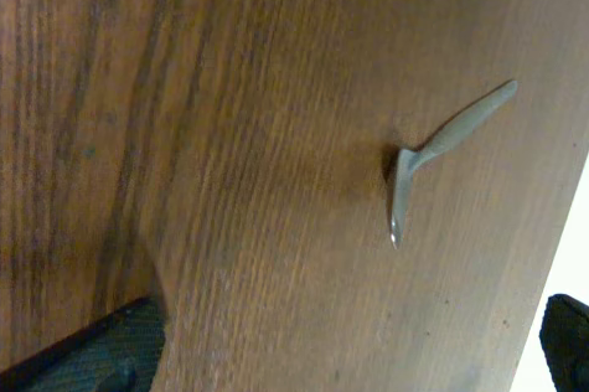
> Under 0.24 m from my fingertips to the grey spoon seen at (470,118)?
Yes.
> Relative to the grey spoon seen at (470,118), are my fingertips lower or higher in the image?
Lower.
